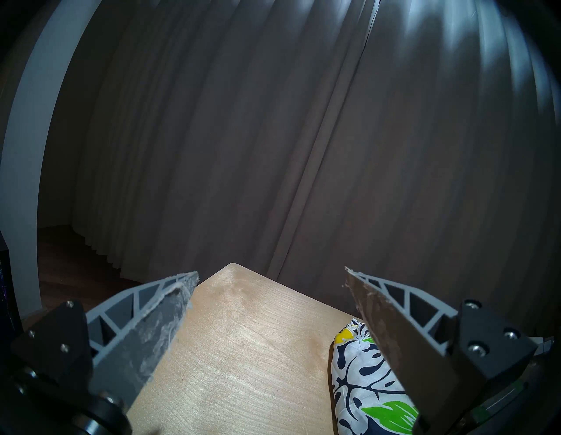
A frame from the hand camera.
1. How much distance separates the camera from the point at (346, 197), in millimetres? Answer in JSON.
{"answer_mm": 1005}
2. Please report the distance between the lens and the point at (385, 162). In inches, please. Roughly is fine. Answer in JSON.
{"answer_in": 38}
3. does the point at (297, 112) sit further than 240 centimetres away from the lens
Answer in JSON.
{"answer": false}
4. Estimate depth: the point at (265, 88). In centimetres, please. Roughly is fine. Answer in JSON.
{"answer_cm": 104}
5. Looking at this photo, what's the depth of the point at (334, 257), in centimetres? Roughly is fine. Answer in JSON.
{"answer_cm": 104}
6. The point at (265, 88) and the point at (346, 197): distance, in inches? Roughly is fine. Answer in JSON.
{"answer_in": 27}
